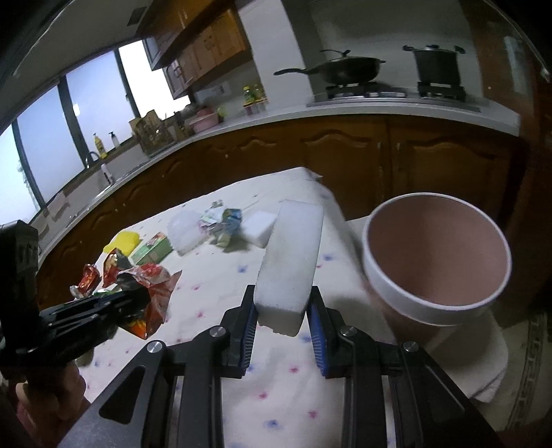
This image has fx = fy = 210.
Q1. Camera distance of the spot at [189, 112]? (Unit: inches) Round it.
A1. I'd say 66 inches.

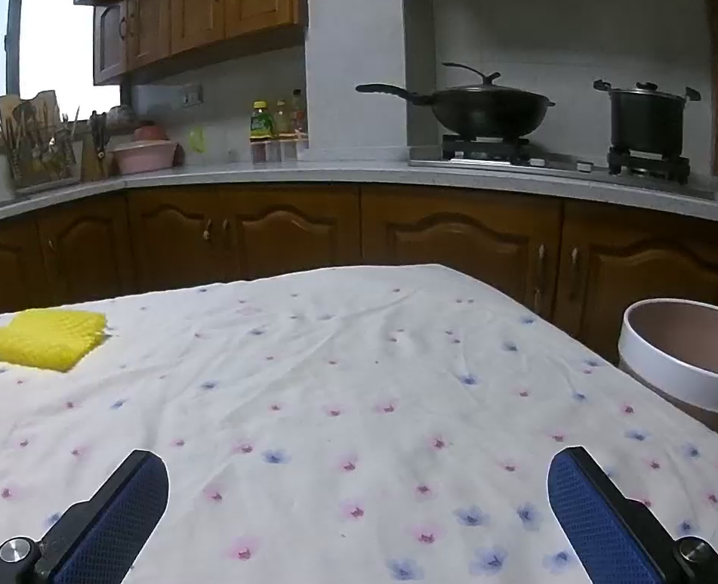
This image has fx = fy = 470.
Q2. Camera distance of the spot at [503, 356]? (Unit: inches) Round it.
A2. I'd say 15 inches.

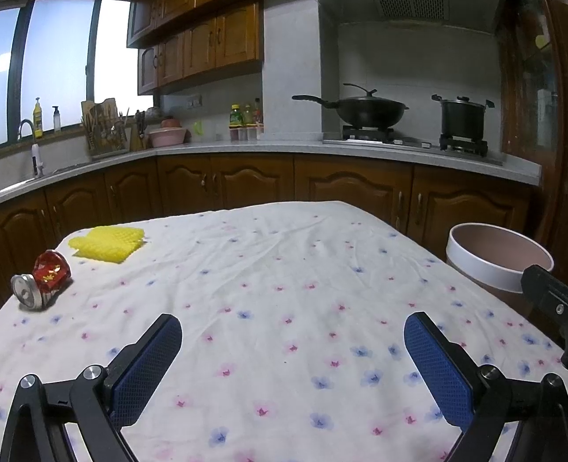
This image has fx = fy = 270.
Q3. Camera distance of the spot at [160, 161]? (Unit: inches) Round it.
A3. I'd say 57 inches.

